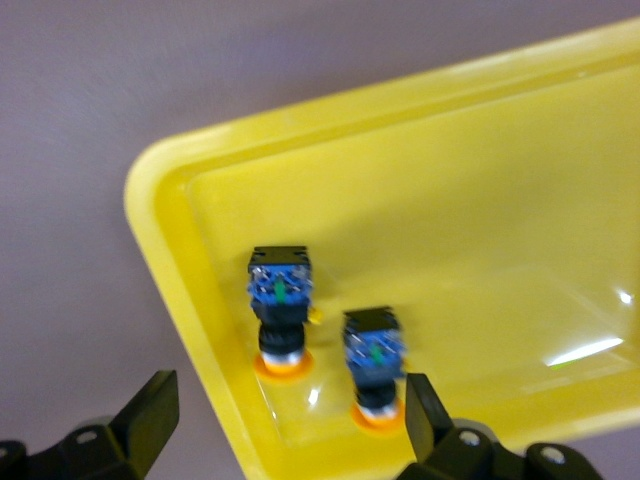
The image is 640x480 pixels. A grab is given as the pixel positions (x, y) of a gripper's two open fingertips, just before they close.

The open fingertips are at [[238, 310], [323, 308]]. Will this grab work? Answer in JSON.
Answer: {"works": true}

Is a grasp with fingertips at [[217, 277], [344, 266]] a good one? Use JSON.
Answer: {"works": true}

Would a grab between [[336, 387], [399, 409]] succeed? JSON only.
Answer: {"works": true}

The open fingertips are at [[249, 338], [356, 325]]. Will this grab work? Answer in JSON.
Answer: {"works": false, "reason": "finger_hits_object"}

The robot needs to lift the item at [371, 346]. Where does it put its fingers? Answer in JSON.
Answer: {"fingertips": [[333, 368], [407, 359]]}

